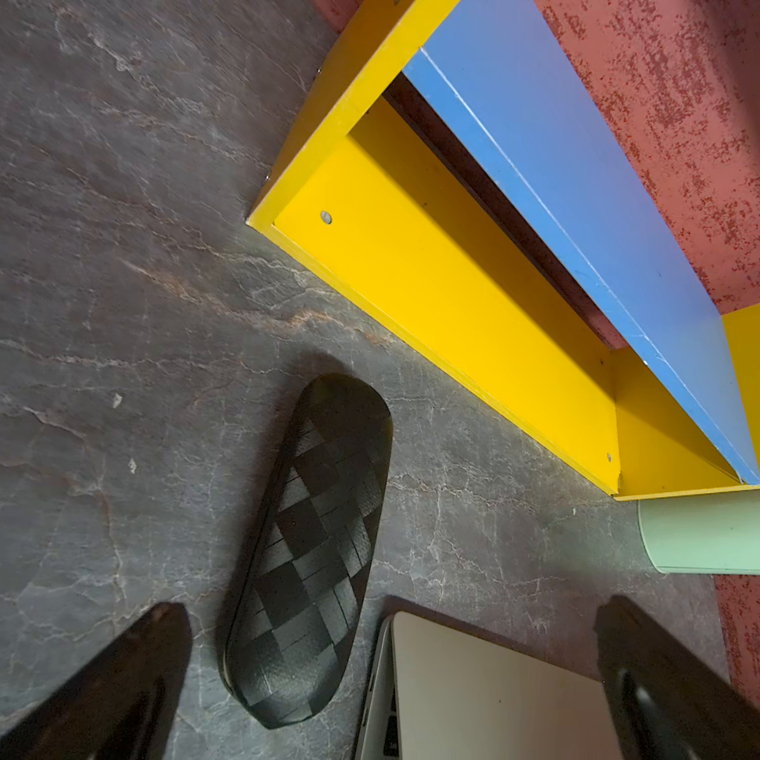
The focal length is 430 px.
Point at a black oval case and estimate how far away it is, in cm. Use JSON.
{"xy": [315, 558], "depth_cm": 20.0}
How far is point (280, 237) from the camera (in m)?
0.275
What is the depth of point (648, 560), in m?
0.548
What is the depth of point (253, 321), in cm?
25.4
